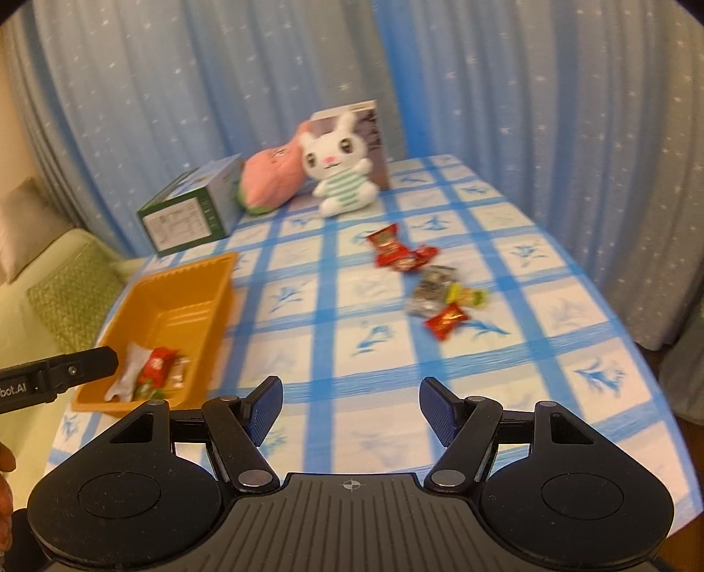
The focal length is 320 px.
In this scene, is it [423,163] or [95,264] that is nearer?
[423,163]

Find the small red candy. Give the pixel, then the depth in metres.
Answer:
(445, 322), 0.354 metres

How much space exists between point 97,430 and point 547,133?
1.089 metres

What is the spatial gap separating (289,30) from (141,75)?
0.537 m

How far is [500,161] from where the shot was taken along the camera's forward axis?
760mm

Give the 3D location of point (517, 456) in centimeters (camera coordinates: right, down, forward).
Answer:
(12.9, 11.8, 21.2)

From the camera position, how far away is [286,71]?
0.740 meters

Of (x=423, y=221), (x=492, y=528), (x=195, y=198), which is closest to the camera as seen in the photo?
(x=492, y=528)

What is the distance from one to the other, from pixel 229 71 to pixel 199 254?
1.881 ft

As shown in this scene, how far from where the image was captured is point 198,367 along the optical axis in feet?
1.103

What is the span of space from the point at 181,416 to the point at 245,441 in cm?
2.6

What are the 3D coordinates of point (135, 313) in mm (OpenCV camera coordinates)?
(-357, 15, 462)

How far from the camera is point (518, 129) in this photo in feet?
2.230

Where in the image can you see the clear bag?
(429, 293)

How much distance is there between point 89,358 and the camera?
0.542ft

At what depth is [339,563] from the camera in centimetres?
3.7

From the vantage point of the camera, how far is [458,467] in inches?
2.37

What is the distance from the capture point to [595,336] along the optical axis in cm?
29.6
